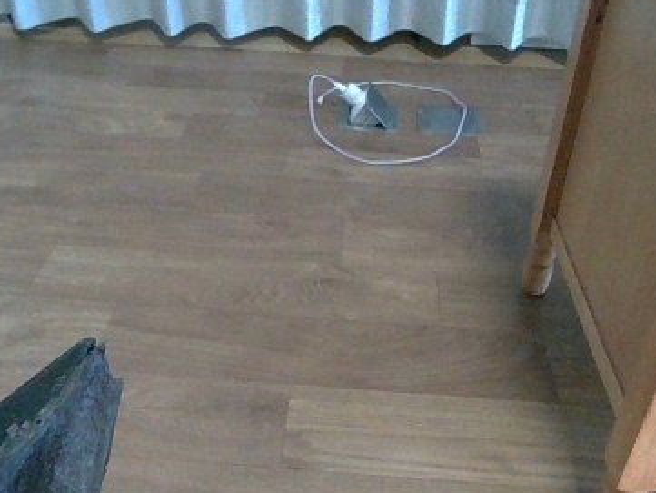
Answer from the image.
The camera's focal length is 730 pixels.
Input: distance camera the spot at (248, 166)
[cm] Roughly is fine. Leave out the unit.
Output: 127
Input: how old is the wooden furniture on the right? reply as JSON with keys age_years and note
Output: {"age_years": null, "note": "can't tell its age from a photo"}
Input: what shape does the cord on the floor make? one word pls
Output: Loop
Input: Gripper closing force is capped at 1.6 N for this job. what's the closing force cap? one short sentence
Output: The closing force cap is 1.6 N.
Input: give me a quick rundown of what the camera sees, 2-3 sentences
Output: A wood-plank floor fills most of the view, with a pale pleated curtain along the top. A white cord is plugged into a raised floor outlet and lies next to a flat metal plate. Part of a piece of wooden furniture is on the right, and a dark, rough-edged object pokes in at the bottom left.
Input: What depth would a depth sensor at the camera report for the wooden floor @ (119, 251) in cm? Roughly is fine. Leave out the unit.
Output: 105
